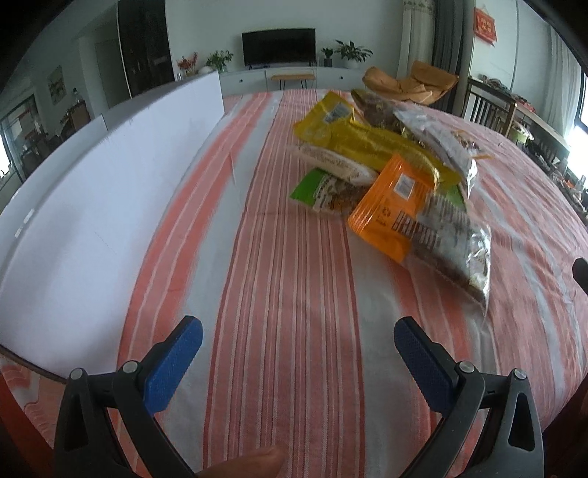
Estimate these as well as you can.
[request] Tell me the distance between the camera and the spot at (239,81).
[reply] about 202.5 cm
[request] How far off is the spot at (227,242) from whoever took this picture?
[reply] about 16.8 cm
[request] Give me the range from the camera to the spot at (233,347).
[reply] about 11.8 cm
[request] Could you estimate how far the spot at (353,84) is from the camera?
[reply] about 204.2 cm
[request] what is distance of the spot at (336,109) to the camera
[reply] about 19.7 cm
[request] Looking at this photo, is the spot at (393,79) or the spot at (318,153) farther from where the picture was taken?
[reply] the spot at (393,79)
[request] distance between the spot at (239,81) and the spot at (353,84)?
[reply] about 132.2 cm
